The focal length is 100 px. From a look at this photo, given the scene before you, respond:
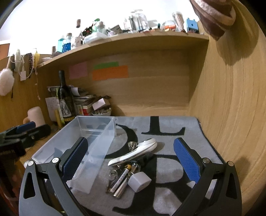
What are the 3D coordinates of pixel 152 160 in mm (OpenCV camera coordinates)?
(60, 137, 251)

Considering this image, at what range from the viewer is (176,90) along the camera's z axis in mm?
480

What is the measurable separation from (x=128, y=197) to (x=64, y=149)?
0.26m

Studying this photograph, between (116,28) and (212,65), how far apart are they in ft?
1.04

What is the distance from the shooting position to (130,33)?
0.24 metres

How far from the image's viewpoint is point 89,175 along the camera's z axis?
168 mm

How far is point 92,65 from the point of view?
0.51 metres

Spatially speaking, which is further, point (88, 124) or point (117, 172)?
point (88, 124)

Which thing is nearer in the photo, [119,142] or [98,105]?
[119,142]

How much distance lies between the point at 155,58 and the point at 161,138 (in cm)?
36.8

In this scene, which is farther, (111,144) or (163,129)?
(163,129)

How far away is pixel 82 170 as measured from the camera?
0.15 meters

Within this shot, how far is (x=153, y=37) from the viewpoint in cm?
24.6

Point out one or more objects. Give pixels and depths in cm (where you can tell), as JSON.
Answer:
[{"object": "empty clear plastic bin", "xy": [97, 152]}, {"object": "white plug adapter", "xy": [139, 181], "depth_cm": 15.6}]

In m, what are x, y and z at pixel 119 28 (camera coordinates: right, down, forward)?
(-0.032, -0.242, 0.234)

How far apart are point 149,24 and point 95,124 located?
55.8 centimetres

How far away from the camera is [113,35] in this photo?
0.26 meters

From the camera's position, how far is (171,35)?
0.731 feet
